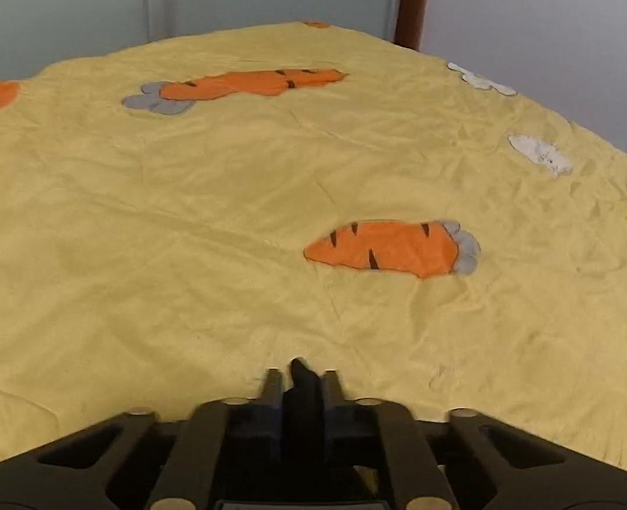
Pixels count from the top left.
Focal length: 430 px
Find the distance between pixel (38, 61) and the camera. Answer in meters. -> 0.57 meters
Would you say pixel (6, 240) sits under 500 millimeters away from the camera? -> yes
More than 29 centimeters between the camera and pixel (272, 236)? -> no
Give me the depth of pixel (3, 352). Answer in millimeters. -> 150 millimeters
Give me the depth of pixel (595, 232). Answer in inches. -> 10 inches
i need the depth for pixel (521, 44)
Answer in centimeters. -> 98 centimeters
